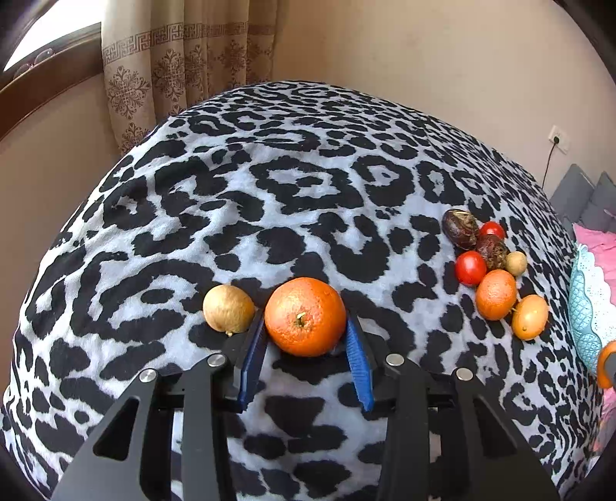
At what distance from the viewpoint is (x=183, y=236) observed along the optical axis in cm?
15.3

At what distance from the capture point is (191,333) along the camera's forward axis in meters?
0.115

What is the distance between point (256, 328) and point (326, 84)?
0.488 meters

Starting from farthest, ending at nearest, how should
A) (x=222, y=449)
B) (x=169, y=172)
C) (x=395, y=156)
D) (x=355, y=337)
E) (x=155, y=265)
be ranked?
(x=395, y=156)
(x=169, y=172)
(x=155, y=265)
(x=355, y=337)
(x=222, y=449)

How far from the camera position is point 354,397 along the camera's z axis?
108 millimetres

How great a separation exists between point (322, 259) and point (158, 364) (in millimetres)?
122

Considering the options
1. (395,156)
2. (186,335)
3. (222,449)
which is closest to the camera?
(222,449)

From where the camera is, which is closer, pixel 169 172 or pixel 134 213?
pixel 134 213

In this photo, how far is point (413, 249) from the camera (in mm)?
176

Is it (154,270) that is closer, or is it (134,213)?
(154,270)

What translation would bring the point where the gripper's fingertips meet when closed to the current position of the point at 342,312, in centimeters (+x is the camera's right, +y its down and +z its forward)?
(1.7, -0.8, -2.3)

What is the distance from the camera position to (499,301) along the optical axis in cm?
12.5

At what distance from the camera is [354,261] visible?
161 millimetres

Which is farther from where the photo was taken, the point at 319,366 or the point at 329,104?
the point at 329,104

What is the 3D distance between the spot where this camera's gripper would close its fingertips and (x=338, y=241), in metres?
0.064

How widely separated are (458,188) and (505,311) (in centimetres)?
17.0

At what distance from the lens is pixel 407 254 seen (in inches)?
6.75

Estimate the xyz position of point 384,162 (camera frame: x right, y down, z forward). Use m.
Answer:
(0.088, -0.102, 0.237)

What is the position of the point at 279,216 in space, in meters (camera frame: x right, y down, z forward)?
(-0.019, -0.028, 0.175)

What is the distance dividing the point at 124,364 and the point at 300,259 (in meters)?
0.130

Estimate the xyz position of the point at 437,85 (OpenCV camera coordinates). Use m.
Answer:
(0.612, -0.780, 0.760)

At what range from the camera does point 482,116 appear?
75.1cm

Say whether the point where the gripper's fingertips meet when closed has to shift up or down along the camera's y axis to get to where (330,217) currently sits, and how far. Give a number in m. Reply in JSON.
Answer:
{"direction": "up", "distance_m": 0.063}

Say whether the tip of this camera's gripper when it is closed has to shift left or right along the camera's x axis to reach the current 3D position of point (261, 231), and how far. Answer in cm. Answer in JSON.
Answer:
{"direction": "left", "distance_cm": 3.0}

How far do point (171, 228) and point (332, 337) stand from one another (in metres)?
0.134

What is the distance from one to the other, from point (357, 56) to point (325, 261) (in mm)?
1165

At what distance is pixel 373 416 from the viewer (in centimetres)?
10.1
